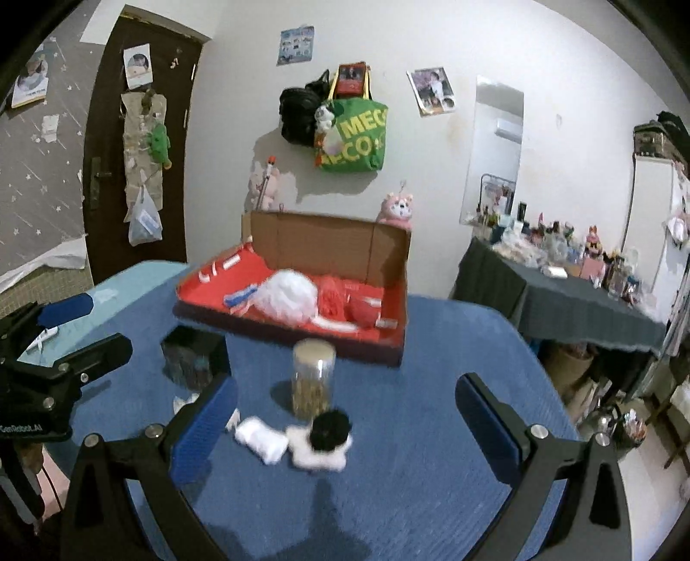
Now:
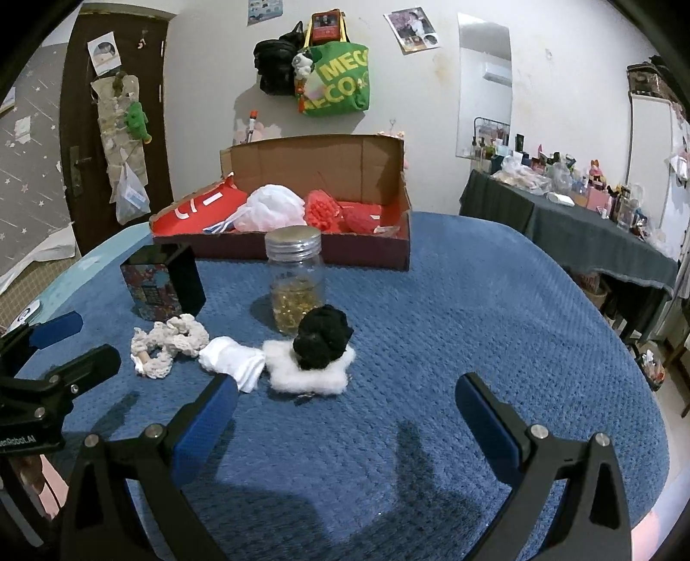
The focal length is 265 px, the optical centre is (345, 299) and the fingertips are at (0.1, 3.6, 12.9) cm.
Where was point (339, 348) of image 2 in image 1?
[342, 439]
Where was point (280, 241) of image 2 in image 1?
[305, 359]
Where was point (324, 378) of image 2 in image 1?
[330, 460]
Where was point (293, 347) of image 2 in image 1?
[309, 436]
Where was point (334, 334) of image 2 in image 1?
[339, 431]
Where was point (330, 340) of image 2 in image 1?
[336, 435]
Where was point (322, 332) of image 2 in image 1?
[331, 430]
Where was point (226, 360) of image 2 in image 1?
[258, 441]
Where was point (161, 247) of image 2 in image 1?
[201, 335]
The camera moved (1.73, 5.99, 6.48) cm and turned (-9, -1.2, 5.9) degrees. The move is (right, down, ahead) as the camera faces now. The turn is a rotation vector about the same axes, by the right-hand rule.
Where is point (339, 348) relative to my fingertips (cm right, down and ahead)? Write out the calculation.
Match in image 1: (342, 439)
Lens distortion: too large to triangulate
Depth by eye ~ 16.2 cm
Right of the camera = (x - centre x) * depth / focal length = (339 - 345) * 16.2 / 265 = -0.4 cm
Down from the camera = (y - centre y) * depth / focal length = (348 - 299) * 16.2 / 265 = 3.0 cm
Offset = (right, down, depth) - fingertips = (-0.4, 3.0, 16.2) - (0.1, 3.6, 12.9) = (-0.5, -0.6, 3.3) cm
Between the fingers? no
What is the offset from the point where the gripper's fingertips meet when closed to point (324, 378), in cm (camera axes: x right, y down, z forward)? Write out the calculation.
Match in image 1: (330, 460)
Lens distortion: too large to triangulate
Depth by eye ~ 15.4 cm
Right of the camera ~ -1.3 cm
Down from the camera ~ 4.8 cm
Offset = (right, down, depth) - fingertips = (-1.3, 4.8, 15.4) - (0.1, 3.6, 12.9) = (-1.4, 1.2, 2.5) cm
Between the fingers? no
